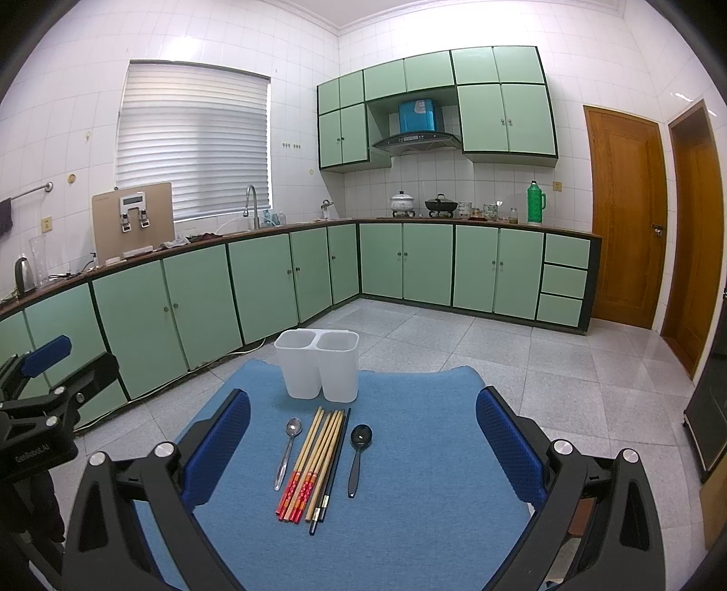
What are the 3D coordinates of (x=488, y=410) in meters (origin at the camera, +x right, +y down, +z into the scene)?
(0.049, 0.040, 0.097)

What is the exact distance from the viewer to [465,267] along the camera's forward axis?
7.047 feet

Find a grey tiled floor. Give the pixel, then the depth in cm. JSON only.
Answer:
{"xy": [523, 358], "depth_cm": 153.2}

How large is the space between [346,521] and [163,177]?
2.222 m

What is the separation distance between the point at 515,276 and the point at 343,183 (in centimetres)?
225.2

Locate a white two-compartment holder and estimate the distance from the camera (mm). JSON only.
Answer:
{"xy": [318, 366], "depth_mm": 497}

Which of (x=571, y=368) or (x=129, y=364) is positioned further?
(x=571, y=368)

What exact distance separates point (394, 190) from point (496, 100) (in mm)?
1508

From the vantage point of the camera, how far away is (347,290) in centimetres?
263.3

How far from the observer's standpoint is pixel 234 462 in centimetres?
36.3

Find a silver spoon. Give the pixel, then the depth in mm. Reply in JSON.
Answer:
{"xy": [287, 450], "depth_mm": 394}

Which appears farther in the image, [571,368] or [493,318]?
[493,318]

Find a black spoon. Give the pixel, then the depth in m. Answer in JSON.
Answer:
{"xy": [357, 454], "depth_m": 0.383}

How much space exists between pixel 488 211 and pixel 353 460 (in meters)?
2.144

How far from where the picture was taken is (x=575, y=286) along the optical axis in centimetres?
164.2

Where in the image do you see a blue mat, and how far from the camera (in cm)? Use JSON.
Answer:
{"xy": [409, 522], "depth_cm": 27.0}

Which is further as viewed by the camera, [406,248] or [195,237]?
[406,248]

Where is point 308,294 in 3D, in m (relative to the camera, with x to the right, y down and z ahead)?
(-0.434, -0.118, 2.175)

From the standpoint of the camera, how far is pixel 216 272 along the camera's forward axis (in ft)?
4.897

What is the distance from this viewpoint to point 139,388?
1132mm

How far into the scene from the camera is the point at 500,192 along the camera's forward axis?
2235 millimetres

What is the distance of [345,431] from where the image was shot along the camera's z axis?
44.1 centimetres
